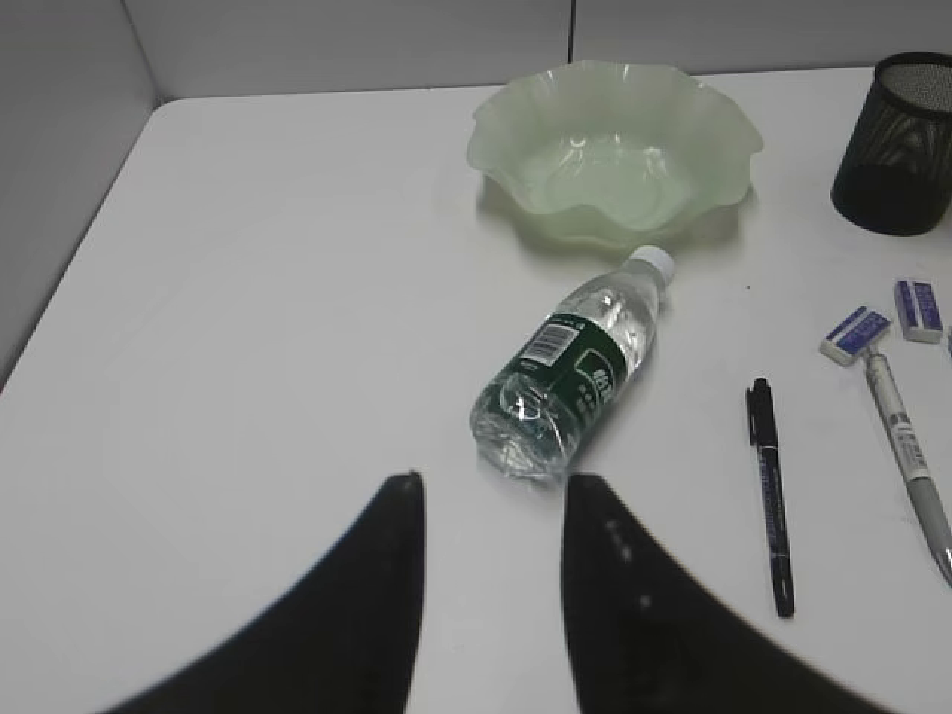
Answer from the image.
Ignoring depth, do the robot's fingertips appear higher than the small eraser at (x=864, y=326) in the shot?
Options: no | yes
no
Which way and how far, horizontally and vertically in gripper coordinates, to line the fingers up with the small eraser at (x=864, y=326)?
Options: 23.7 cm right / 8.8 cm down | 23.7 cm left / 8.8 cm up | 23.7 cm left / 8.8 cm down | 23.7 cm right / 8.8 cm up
23.7 cm right / 8.8 cm down
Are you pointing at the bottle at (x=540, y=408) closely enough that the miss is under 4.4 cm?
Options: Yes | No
No
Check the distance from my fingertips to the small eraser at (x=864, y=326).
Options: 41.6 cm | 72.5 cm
41.6 cm
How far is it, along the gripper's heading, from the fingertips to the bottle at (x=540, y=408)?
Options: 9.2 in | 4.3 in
9.2 in
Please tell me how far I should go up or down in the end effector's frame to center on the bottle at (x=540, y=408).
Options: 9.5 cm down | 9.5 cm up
9.5 cm down
